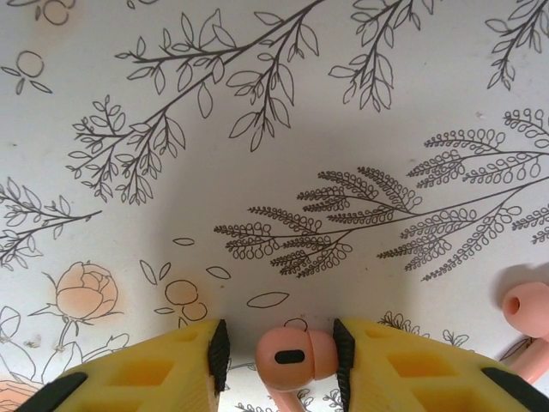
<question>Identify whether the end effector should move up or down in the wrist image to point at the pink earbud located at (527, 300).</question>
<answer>up</answer>
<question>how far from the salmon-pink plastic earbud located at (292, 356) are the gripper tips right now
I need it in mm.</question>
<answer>9mm</answer>
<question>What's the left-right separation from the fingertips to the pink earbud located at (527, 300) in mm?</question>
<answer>right: 60mm</answer>
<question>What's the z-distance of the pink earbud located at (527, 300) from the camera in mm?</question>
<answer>80mm</answer>
